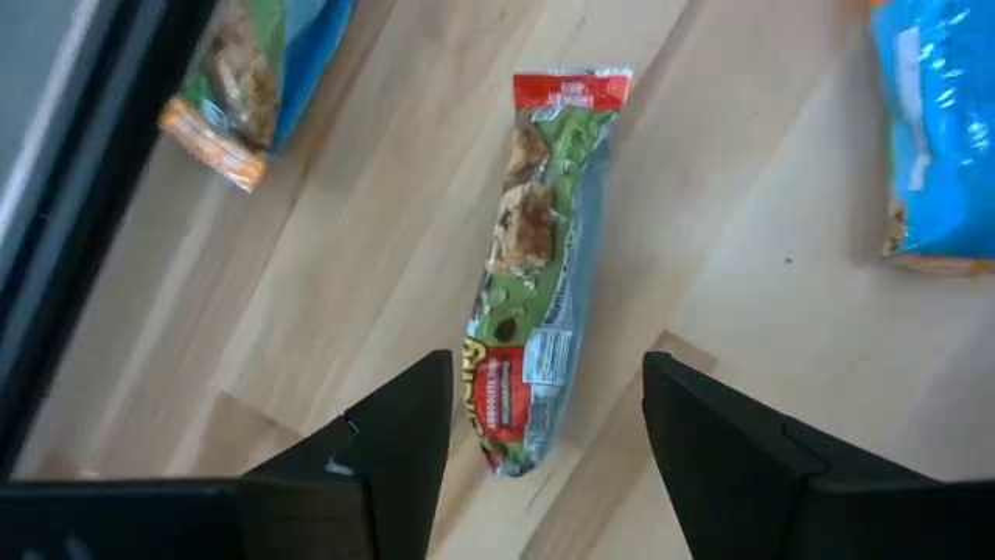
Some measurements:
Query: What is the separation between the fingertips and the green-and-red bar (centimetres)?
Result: Distance is 4.3 centimetres.
